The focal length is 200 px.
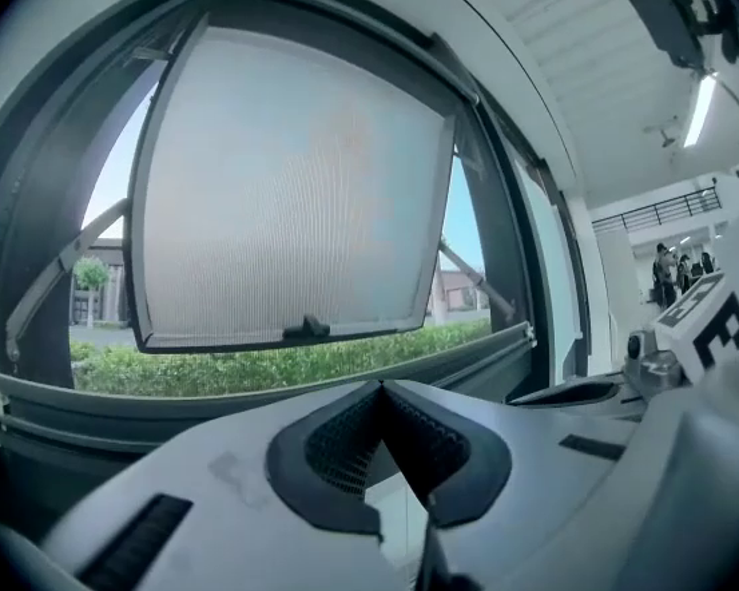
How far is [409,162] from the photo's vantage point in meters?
0.540

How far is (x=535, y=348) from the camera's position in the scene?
0.398 meters

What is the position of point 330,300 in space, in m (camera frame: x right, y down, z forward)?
(-0.102, 0.013, 0.528)

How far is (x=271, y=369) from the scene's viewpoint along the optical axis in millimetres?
1044

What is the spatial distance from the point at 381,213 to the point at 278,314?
15.16 inches

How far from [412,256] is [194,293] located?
23.42 inches

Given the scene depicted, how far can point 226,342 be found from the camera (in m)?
0.412

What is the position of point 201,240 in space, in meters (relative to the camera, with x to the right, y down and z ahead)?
(-0.352, -0.110, 0.343)

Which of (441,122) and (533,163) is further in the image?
(533,163)

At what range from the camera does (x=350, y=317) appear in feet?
1.866

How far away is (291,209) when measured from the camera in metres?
0.424

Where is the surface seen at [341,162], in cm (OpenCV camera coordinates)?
(-7.4, -33.5, 44.7)

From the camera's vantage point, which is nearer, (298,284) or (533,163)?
(298,284)

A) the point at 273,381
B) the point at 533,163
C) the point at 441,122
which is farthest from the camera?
the point at 533,163

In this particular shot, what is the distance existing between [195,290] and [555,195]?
260.9cm

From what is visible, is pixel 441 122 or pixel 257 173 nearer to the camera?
pixel 257 173

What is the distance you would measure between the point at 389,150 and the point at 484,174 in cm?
28.5

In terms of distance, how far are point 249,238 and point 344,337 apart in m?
0.341

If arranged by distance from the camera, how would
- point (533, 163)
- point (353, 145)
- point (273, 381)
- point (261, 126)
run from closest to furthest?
point (261, 126) < point (353, 145) < point (273, 381) < point (533, 163)

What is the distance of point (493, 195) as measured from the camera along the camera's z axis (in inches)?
17.97

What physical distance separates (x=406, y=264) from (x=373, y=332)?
238 mm

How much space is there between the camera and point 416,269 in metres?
0.652

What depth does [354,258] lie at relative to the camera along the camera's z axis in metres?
0.537
